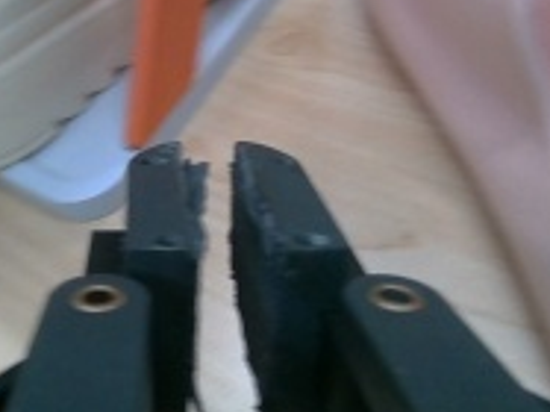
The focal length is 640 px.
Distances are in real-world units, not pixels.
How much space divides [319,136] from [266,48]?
0.169ft

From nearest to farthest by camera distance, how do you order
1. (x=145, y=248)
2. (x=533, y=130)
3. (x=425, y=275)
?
(x=145, y=248), (x=533, y=130), (x=425, y=275)

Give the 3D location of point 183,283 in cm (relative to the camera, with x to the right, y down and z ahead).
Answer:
(-1.1, 0.9, 7.8)

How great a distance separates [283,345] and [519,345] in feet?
0.410

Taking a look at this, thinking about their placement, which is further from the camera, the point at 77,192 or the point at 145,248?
the point at 77,192

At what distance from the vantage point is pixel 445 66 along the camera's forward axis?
0.208 meters

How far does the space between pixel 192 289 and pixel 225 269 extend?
0.432 feet

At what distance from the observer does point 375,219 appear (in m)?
0.213

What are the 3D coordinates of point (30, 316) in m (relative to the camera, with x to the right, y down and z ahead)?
(-0.083, 0.038, 0.209)

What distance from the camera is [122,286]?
0.073 meters

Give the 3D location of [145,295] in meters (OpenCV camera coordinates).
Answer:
(-0.015, 0.010, 0.072)

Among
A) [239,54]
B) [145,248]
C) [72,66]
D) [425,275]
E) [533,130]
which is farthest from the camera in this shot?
[239,54]

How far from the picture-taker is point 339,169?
22.5 cm

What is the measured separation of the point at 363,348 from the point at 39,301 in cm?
16.9

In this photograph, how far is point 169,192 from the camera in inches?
3.57

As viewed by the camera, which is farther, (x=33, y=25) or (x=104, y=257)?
(x=33, y=25)

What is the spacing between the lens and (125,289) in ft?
0.237

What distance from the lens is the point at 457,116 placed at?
205mm

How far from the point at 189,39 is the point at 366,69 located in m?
0.068

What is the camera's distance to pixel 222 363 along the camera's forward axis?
0.634 feet

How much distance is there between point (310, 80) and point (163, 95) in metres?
0.059

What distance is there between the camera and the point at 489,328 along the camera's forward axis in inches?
7.50

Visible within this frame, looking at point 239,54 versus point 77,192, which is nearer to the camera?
point 77,192
